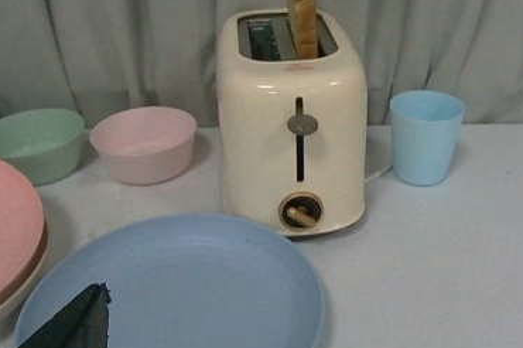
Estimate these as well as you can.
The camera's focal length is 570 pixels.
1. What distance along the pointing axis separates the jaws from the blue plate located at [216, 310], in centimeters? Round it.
25 cm from the fingertips.
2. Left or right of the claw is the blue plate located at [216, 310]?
Left!
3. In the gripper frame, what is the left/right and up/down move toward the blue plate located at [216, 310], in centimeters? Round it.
You'd move 5 cm to the left and 25 cm down.
